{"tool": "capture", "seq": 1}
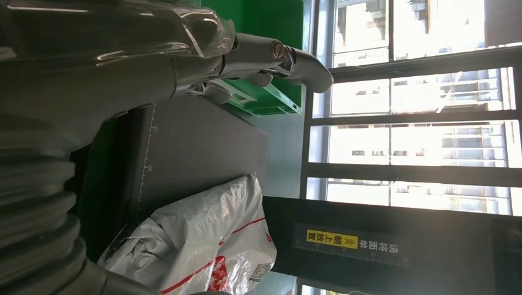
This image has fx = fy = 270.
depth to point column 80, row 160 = 10.8 in
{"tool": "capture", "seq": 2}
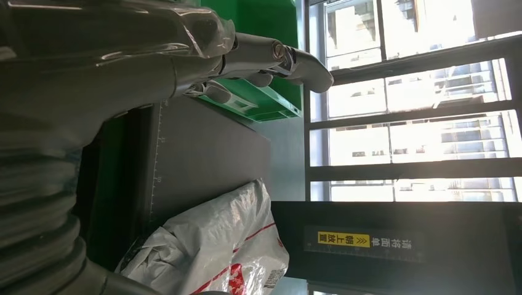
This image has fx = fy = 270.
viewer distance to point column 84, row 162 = 11.1 in
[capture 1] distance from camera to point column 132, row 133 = 11.8 in
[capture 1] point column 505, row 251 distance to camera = 16.0 in
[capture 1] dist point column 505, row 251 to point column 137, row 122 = 22.1 in
